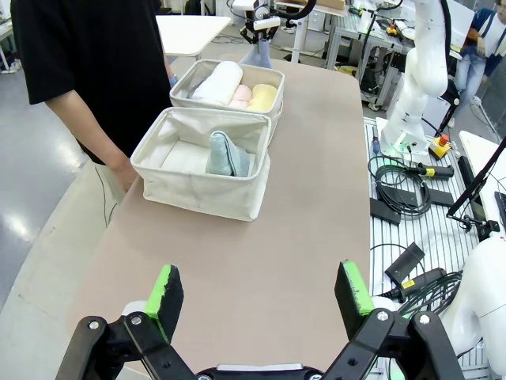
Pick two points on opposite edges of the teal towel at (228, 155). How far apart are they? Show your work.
Physical size ~ 6.8 cm
Edge pixels: (226, 175), (231, 140)
Size in the image = sqrt((231 - 226)**2 + (175 - 140)**2) = 35 px
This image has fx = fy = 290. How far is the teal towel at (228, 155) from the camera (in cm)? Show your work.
Depth = focal length * physical size / size in the image = 290 * 6.8 / 35 = 56.3 cm
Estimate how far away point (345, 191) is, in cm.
70.9
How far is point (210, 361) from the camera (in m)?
0.449
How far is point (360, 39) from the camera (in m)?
2.025
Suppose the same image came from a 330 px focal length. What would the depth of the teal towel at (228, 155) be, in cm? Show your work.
Depth = focal length * physical size / size in the image = 330 * 6.8 / 35 = 64.1 cm
